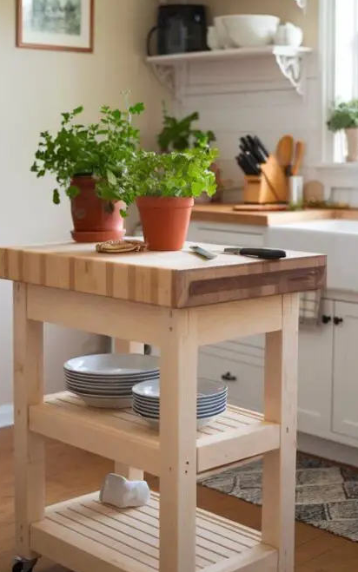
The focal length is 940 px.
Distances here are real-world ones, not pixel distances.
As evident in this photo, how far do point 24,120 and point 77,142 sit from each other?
182 centimetres

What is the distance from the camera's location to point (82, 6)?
4.44 metres

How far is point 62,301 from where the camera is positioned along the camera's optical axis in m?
2.51

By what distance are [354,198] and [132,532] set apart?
214 centimetres

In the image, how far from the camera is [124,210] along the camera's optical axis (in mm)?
2620

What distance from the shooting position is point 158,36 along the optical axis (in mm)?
4681

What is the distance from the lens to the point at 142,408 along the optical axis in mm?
2386

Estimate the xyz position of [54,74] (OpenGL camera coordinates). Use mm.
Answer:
(-589, 1000, -4385)

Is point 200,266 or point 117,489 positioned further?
point 117,489

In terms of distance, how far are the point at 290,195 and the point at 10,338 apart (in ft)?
4.75

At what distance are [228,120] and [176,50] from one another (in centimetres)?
43

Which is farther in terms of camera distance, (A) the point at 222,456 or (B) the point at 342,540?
(B) the point at 342,540

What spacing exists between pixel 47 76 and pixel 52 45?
5.9 inches

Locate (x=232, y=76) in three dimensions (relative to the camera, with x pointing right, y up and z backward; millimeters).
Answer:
(268, 1050, -4656)

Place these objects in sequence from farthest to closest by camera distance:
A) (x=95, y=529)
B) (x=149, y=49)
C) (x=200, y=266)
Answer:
(x=149, y=49) → (x=95, y=529) → (x=200, y=266)

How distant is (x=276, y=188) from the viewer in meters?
4.37

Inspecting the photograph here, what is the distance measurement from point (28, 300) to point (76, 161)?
41 centimetres

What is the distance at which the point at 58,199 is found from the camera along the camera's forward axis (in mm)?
2540

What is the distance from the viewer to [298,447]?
397 centimetres

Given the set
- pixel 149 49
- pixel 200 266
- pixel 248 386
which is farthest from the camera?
pixel 149 49

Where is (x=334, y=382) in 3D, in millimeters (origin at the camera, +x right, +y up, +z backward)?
(611, -377, -3686)

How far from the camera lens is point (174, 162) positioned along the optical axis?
2.45m

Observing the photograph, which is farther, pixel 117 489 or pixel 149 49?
pixel 149 49
